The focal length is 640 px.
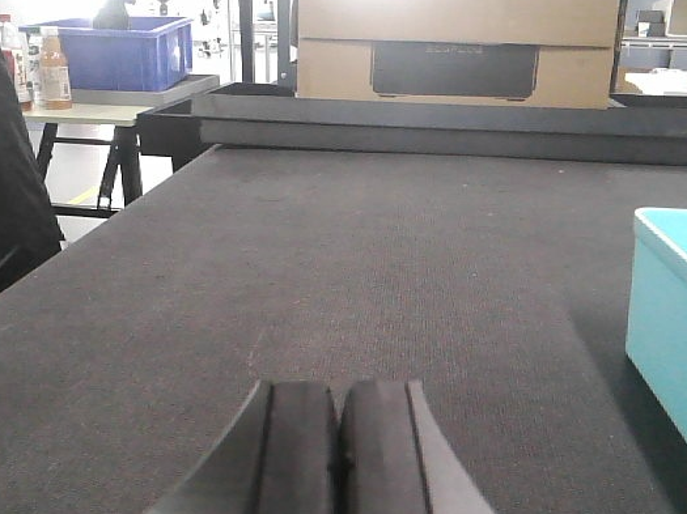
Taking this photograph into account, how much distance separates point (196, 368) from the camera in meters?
0.419

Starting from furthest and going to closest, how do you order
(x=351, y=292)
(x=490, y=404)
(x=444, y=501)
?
(x=351, y=292) → (x=490, y=404) → (x=444, y=501)

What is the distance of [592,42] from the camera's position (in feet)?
3.117

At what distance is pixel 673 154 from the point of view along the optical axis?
97.9 centimetres

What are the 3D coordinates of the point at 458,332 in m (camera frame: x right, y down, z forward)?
(0.083, 0.055, 0.476)

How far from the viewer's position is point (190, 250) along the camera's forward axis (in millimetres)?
609

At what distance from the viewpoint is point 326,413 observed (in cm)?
9.8

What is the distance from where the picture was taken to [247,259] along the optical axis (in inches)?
23.27

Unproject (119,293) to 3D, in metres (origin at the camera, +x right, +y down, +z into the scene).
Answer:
(-0.180, 0.029, 0.518)

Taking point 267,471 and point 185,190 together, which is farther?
point 185,190

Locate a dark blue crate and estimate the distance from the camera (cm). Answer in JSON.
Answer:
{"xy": [121, 52], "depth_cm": 139.1}

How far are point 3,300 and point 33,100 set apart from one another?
3.309 ft

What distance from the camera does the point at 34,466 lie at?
12.98 inches

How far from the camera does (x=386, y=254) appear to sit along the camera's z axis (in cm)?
61.4

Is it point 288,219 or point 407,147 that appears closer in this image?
point 288,219

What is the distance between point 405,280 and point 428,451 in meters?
0.470

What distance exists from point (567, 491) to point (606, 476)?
0.026 m

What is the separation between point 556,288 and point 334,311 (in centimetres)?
19.6
